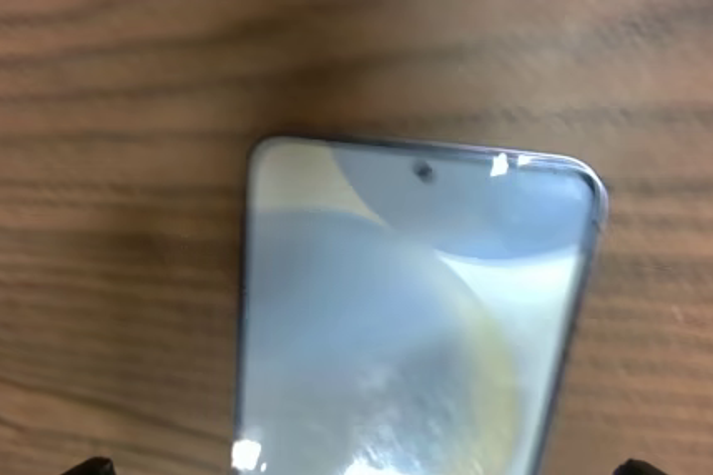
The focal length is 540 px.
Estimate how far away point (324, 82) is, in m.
0.12
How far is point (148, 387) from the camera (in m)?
0.14
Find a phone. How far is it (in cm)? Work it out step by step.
Position in the image: (421, 241)
Edges: (240, 364), (557, 383)
Size in the image = sqrt((557 - 240)**2 + (383 - 364)**2) = 318 px
True size ~ 8.2 cm
Distance = focal length * true size / size in the image = 540 * 8.2 / 318 = 13.9 cm
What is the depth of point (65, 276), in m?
0.14
